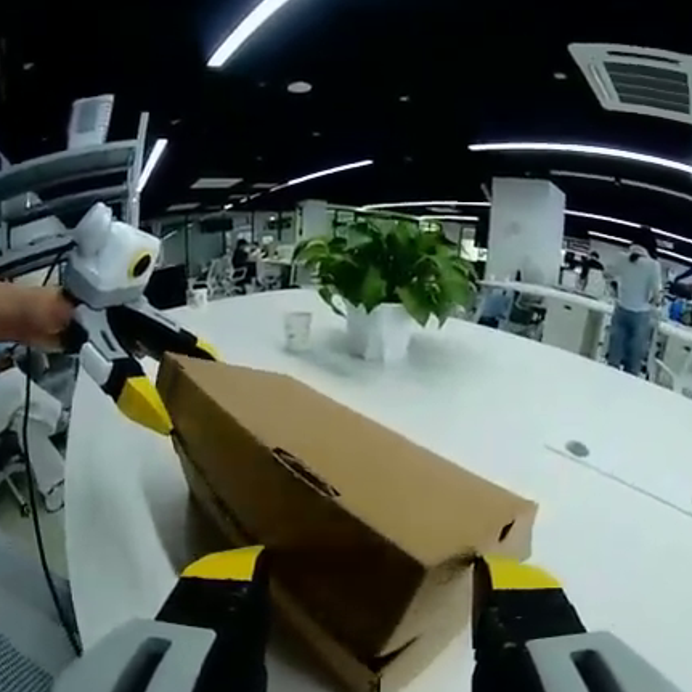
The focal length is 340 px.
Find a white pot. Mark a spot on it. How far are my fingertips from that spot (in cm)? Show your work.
Where the fingertips would meet: at (397, 534), depth: about 12.8 cm
White pot: at (381, 333), depth: about 69.5 cm
Forward = object depth - fingertip depth = 69.5 - 12.8 = 56.7 cm
Right of the fingertips: about 1.4 cm
Down from the fingertips: about -18.7 cm
Total distance = sqrt(forward^2 + right^2 + down^2) = sqrt(56.7^2 + 1.4^2 + (-18.7)^2) = 59.7 cm
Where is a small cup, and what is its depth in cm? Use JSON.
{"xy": [296, 321], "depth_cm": 75.6}
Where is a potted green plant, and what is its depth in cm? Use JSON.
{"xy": [398, 273], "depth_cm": 61.7}
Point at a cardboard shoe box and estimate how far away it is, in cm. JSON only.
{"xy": [275, 450], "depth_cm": 13.4}
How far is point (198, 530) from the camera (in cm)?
27.7
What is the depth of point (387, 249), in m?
0.597
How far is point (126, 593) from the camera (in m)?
0.194
